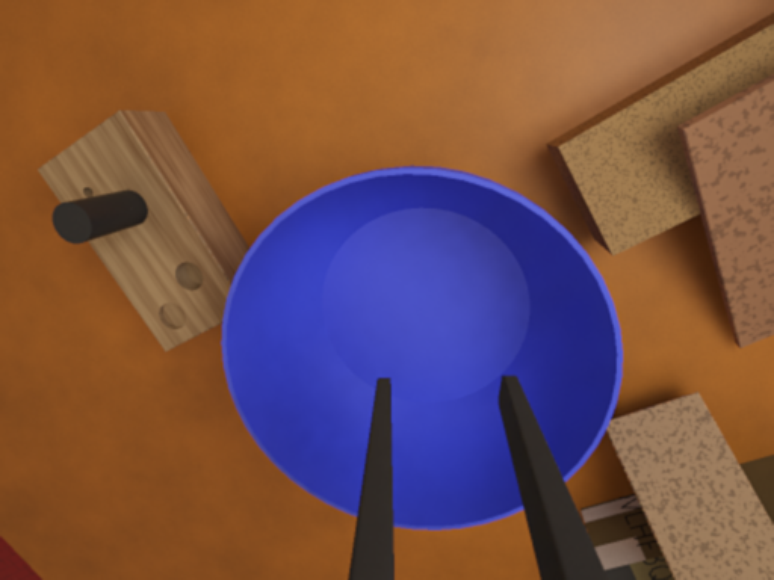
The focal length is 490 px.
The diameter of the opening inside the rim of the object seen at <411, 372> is 154 mm.
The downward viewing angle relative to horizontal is 70 deg.
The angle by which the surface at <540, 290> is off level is 50 deg.
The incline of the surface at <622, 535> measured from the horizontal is 90 deg.
